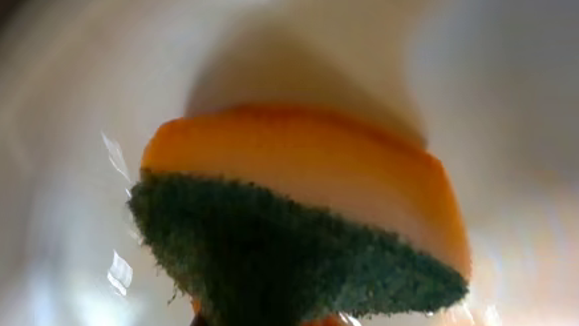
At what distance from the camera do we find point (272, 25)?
7.7 cm

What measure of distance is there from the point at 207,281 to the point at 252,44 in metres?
0.04

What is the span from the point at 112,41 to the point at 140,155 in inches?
0.88

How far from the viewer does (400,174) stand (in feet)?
0.29

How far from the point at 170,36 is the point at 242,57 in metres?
0.01

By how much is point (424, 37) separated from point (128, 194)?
0.215ft

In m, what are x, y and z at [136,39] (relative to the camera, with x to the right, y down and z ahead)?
(-0.027, -0.022, 0.074)

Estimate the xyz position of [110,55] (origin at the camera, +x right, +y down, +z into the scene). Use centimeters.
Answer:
(-3.2, -1.9, 7.4)

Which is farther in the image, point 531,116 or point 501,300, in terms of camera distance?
point 501,300

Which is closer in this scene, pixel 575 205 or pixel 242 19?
pixel 242 19

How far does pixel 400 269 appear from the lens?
9.1cm

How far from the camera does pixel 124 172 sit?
0.277 feet

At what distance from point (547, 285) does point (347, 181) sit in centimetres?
6.7

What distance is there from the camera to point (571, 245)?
0.11 m

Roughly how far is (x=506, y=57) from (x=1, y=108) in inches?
3.77

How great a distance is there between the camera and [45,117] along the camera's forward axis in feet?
0.25

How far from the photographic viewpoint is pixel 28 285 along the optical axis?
93mm

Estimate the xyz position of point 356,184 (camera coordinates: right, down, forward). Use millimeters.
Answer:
(13, 4, 84)

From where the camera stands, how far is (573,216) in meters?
0.10

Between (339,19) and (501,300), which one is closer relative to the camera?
(339,19)

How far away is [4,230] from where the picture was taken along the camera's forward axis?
3.39 inches
